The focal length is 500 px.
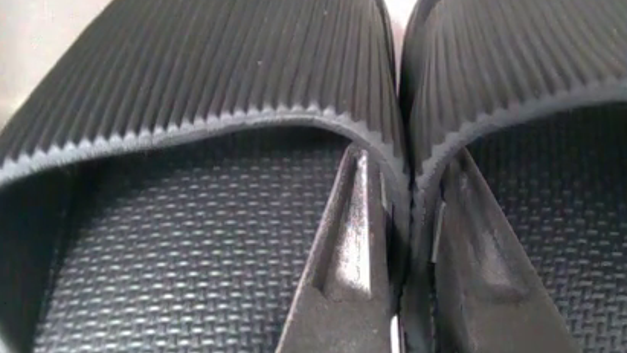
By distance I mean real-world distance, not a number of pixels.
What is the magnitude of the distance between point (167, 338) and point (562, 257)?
9.6cm

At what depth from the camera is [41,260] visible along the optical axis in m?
0.133

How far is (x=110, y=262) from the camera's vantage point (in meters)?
0.134

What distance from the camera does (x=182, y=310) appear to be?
125 mm

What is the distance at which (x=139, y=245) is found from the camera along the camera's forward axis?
134mm

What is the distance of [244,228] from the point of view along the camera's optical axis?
0.129 meters

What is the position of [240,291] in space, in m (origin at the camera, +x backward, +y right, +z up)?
(-0.121, -0.017, -0.027)

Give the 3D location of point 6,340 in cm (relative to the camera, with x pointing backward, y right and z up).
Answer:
(-12.1, -6.9, -3.7)

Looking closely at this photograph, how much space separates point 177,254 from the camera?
0.131m

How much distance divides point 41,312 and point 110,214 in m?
0.029

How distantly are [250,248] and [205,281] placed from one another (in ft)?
0.046

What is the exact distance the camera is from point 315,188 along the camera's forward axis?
12.7 cm

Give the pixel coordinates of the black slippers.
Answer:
(235,100)

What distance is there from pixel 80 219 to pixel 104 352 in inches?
1.40

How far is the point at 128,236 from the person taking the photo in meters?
0.135
